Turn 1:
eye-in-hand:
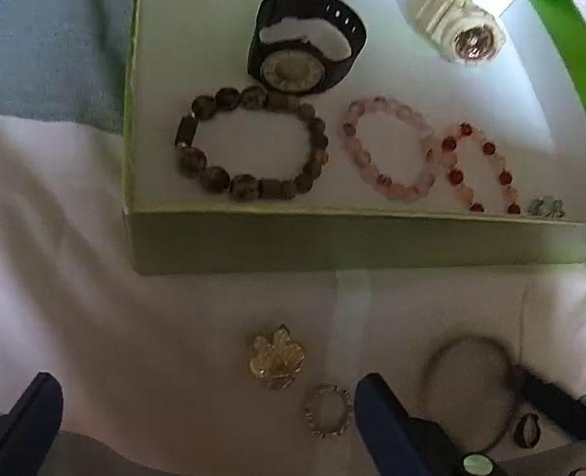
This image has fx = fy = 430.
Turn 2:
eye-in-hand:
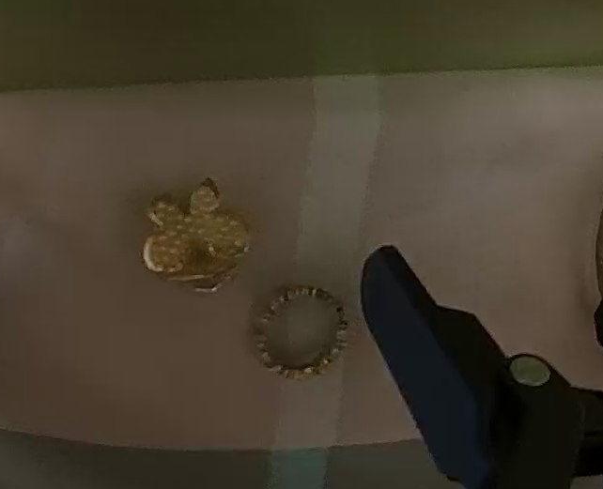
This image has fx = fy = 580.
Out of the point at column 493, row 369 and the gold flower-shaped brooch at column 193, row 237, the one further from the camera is the gold flower-shaped brooch at column 193, row 237.
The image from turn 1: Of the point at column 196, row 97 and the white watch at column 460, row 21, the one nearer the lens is the point at column 196, row 97.
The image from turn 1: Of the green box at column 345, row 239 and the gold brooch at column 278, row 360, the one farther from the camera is the gold brooch.
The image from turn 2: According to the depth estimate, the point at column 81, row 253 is 12 cm from the camera.
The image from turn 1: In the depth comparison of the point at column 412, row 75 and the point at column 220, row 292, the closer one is the point at column 220, row 292.
